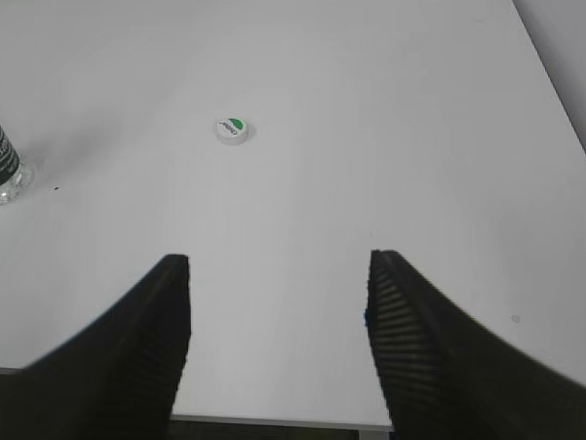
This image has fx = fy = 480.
<question>Left/right offset of the bottle with respect to the end effector? No need to be exact.</question>
<answer>Roughly 23 cm left for the bottle.</answer>
<question>The bottle: still ahead of the fingertips after they advance 40 cm in the direction they face?</question>
<answer>no</answer>
